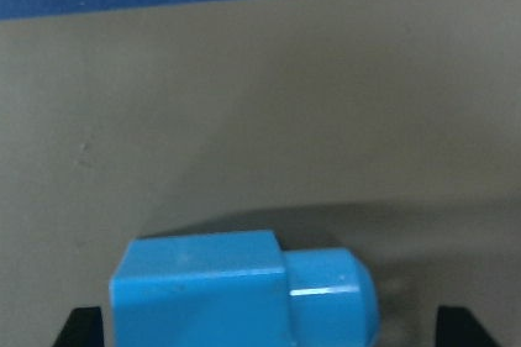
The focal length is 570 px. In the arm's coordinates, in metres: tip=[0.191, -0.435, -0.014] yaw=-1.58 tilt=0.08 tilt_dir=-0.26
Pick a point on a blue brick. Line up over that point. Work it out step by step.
Blue brick: at (203, 324)
Going straight down, the gripper lands at: (274, 321)
Error right in the picture ≈ -0.018 m
Error up in the picture ≈ 0.016 m
Picture right, in the arm's axes = (cos(yaw), sin(yaw)) = (cos(-1.58), sin(-1.58)) = (-0.009, -1.000)
Picture up, in the arm's axes = (-sin(yaw), cos(yaw)) = (1.000, -0.009)
Move = error right * picture right + error up * picture up = -0.018 * (-0.009, -1.000) + 0.016 * (1.000, -0.009) = (0.016, 0.018) m
New position = tip + move = (0.191, -0.435) + (0.016, 0.018) = (0.207, -0.417) m
Length of the move = sqrt(0.016^2 + 0.018^2) = 0.024 m
Lined up before the move (within 0.02 m)? 0.024 >= 0.02, so no
